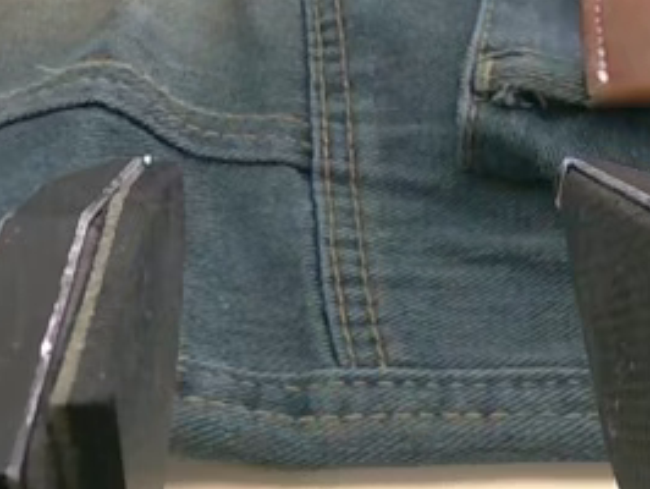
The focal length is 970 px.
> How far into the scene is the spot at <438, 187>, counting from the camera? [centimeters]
20.9 centimeters
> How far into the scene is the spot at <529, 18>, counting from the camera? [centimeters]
21.2 centimeters
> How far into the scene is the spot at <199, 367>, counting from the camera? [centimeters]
18.6 centimeters
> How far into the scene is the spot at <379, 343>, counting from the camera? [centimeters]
19.3 centimeters
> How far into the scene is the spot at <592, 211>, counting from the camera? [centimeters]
9.3 centimeters
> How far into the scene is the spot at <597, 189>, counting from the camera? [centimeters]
9.2 centimeters
